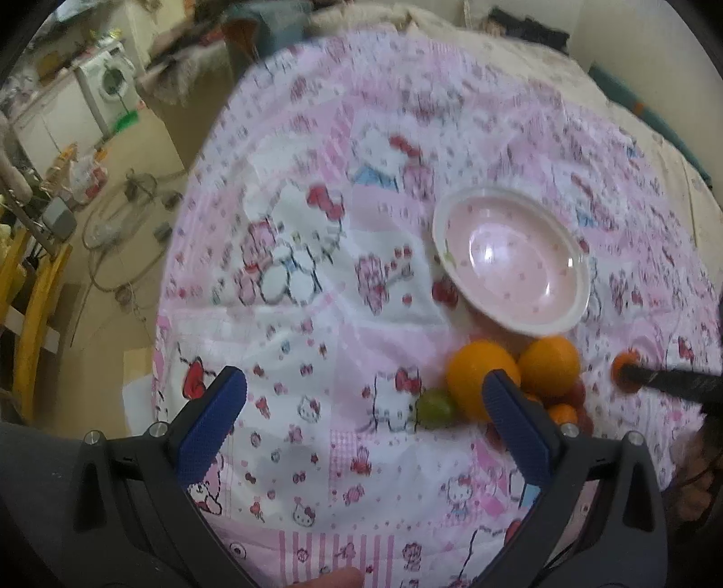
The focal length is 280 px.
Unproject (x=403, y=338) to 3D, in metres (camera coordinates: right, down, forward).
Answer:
(0.033, 0.039, 0.224)

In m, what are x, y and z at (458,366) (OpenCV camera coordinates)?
(0.069, 0.055, 0.190)

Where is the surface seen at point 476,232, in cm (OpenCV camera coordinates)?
(13.0, -6.6, 29.5)

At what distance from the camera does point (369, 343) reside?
21.7 centimetres

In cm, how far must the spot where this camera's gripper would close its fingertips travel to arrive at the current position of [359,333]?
8.9

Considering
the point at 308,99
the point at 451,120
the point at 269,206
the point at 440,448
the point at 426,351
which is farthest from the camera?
the point at 451,120

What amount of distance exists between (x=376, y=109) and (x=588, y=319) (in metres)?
0.403

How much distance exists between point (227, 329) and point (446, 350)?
185 millimetres

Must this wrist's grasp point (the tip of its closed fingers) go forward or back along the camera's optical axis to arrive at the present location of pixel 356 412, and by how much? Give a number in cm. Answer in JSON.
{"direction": "forward", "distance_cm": 6.0}

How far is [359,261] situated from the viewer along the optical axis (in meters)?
0.247

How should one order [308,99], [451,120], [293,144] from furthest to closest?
[451,120]
[308,99]
[293,144]

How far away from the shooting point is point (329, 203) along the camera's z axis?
0.264 meters

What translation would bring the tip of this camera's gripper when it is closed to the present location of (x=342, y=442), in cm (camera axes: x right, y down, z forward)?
(-1.5, 7.3, 4.7)

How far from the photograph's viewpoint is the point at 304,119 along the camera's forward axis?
317 millimetres

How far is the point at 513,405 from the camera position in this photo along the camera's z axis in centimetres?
7.8

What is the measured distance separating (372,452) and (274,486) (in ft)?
0.247

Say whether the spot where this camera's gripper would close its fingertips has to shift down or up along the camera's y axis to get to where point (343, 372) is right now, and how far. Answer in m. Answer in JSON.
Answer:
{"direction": "down", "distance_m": 0.026}

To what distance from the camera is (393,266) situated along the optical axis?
0.819ft

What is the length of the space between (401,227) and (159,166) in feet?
4.723

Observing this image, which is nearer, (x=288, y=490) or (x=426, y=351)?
(x=288, y=490)

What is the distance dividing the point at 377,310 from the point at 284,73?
38.3cm

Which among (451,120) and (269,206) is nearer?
(269,206)

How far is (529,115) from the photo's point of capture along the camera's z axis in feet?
1.279

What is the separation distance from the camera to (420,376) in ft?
0.698

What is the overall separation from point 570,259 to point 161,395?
18.33 inches

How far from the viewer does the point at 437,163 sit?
32.2cm
